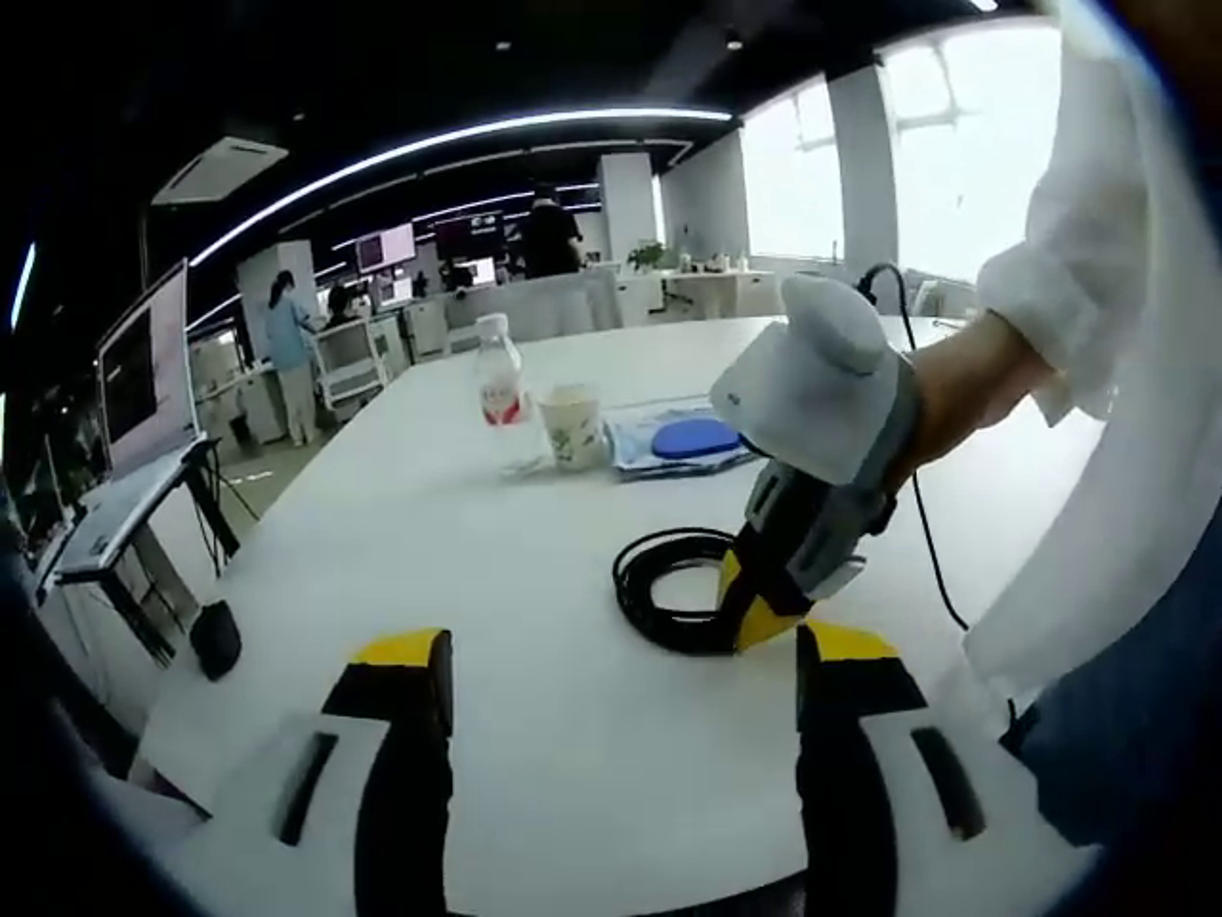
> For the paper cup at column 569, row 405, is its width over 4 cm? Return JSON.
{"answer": true}
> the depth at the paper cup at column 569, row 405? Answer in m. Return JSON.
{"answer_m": 0.396}
